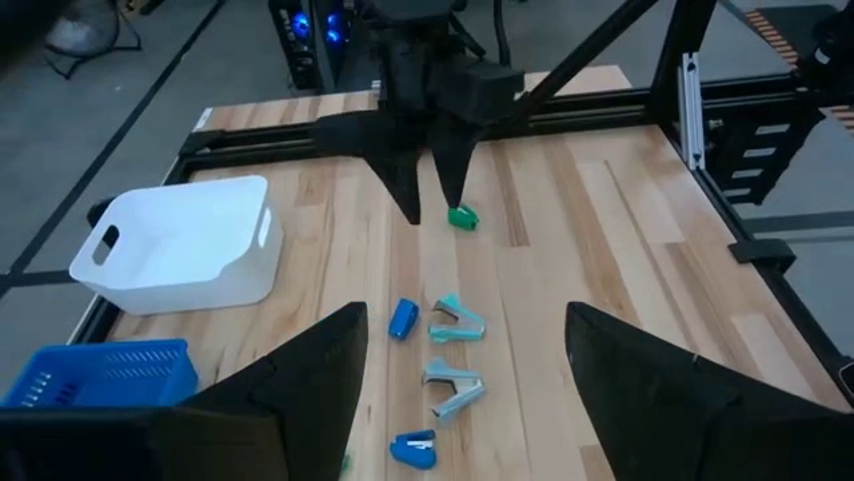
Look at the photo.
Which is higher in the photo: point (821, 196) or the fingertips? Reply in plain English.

In the photo, point (821, 196) appears higher than the fingertips.

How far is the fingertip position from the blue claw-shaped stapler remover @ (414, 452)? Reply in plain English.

29.2 centimetres, roughly.

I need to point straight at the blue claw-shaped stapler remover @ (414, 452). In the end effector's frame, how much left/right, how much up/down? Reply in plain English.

Shift 2.4 centimetres left and 22.8 centimetres down.

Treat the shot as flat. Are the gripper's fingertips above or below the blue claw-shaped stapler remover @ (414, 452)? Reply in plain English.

In the shot, the gripper's fingertips are above the blue claw-shaped stapler remover @ (414, 452).

